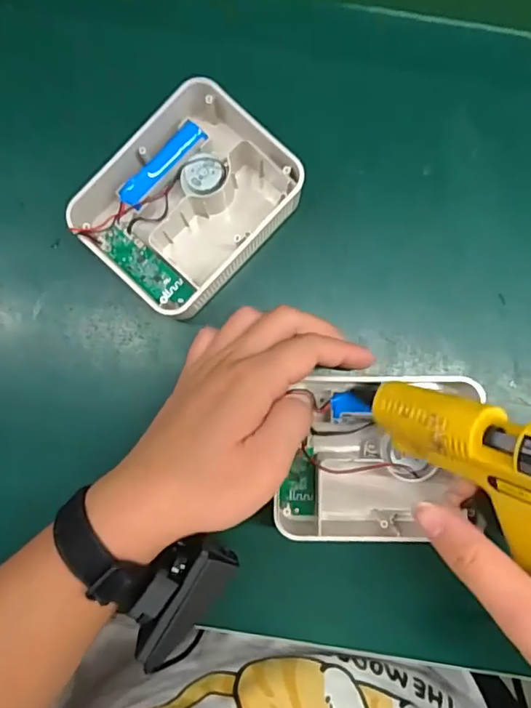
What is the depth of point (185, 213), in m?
0.325
